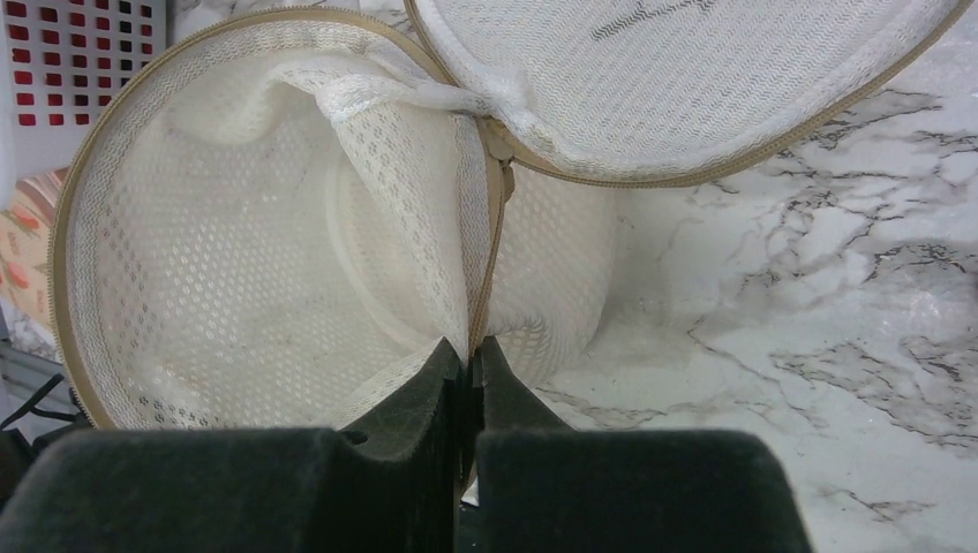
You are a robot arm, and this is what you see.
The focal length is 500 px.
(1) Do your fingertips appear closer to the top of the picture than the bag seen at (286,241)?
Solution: No.
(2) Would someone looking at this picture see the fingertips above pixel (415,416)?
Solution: Yes.
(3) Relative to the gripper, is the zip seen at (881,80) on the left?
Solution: No.
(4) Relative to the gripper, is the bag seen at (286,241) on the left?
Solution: Yes.
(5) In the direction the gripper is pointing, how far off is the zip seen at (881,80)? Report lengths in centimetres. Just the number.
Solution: 5.9
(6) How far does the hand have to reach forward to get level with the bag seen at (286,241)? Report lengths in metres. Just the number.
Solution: 0.052
